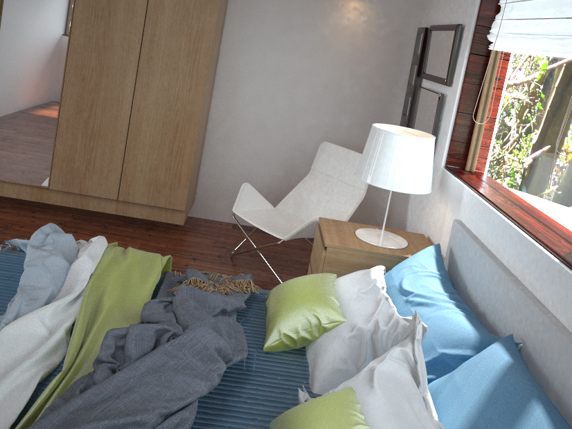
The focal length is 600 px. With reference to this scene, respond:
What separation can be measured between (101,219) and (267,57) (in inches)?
64.1

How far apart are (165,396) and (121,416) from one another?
14 centimetres

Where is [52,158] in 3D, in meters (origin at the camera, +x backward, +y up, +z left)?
(-3.92, 0.36, 1.49)

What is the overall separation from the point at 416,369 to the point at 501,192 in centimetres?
125

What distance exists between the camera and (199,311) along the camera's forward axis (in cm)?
232

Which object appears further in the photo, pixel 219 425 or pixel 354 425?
pixel 219 425

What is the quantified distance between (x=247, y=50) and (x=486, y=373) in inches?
119

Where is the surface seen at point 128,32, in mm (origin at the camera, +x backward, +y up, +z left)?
(-3682, 1133, 989)

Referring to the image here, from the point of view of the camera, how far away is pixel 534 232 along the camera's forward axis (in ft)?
7.51

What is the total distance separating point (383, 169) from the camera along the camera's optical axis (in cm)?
296

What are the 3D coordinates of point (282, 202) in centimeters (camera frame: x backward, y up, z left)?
(-416, 9, 2)

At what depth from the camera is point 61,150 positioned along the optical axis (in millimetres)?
3897

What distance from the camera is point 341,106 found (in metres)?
4.44

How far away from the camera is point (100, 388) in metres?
1.76

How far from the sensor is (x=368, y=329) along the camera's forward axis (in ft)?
7.35

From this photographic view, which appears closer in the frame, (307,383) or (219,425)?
(219,425)

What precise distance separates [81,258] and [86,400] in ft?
3.38

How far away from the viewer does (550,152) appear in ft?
7.98

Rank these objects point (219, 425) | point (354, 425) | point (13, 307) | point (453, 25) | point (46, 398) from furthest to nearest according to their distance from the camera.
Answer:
point (453, 25) > point (13, 307) > point (219, 425) > point (46, 398) > point (354, 425)

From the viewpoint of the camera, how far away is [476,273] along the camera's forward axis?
2.61m

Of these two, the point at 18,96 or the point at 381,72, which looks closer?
the point at 18,96

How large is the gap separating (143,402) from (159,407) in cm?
5

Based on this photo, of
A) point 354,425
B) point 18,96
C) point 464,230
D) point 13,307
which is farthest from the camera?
point 18,96
